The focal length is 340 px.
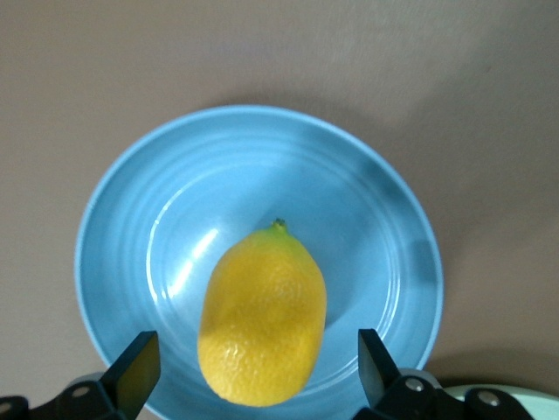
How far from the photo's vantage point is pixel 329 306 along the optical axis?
7.54 inches

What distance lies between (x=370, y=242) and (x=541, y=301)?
0.343ft

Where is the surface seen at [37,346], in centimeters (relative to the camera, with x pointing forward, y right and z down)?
(23.7, -17.2, 9.5)

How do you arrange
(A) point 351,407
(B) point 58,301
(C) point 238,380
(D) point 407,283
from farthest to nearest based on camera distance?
(B) point 58,301 → (A) point 351,407 → (D) point 407,283 → (C) point 238,380

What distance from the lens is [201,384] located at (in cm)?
21.1

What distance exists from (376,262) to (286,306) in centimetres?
6.2

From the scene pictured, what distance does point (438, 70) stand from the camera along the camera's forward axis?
0.166 m

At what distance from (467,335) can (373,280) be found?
7.1cm

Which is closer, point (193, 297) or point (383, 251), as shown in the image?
point (383, 251)

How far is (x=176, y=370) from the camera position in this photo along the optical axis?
20.8cm

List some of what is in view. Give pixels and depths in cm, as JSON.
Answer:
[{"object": "lemon", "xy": [263, 318], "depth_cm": 13.9}, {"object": "blue plate", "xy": [121, 228], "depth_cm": 18.7}]

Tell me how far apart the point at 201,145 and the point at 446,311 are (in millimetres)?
166

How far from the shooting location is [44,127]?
0.197 metres

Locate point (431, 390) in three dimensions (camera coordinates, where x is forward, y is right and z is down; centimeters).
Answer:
(10.1, 4.5, 5.4)

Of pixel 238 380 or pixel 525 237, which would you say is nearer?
pixel 238 380

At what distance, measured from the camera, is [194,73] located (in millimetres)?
180

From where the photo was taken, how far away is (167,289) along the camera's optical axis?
0.203 m

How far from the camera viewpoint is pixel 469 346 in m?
0.198
